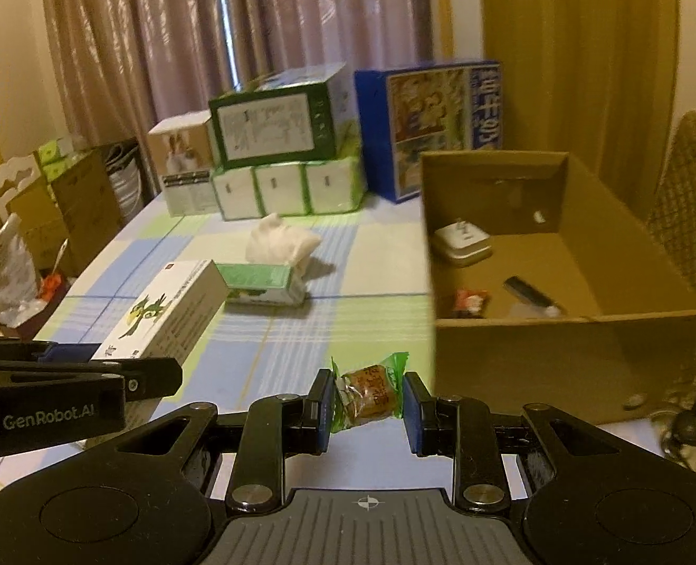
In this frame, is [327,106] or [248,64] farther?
[248,64]

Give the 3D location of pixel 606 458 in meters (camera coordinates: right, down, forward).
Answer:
(0.049, 0.034, 0.058)

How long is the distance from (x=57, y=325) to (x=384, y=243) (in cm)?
53.3

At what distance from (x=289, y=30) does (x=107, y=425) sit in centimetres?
162.2

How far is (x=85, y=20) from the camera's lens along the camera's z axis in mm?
1258

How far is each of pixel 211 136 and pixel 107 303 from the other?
33.3 centimetres

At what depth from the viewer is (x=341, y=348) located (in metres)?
0.413

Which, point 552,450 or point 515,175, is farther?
point 515,175

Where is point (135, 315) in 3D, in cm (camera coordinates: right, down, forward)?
(-11.4, 1.7, 19.1)

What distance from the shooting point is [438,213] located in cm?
53.6

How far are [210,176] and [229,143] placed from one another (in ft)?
0.235

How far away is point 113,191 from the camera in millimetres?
1417

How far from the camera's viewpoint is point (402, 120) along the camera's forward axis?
58.6cm

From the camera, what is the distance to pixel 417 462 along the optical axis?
0.292 meters

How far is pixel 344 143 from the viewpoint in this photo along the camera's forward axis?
26.32 inches

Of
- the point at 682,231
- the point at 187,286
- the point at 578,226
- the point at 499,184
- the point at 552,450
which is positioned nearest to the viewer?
the point at 552,450

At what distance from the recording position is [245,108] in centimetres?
56.7

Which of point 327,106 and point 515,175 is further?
point 327,106

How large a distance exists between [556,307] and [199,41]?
1637 millimetres

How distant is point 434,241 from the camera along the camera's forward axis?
0.519m

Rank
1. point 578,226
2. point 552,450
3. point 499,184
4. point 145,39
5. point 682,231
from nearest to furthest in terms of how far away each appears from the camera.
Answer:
point 552,450, point 578,226, point 499,184, point 682,231, point 145,39

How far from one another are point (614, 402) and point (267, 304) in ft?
1.283

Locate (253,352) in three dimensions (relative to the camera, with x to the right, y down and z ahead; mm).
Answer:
(-104, 76, 422)
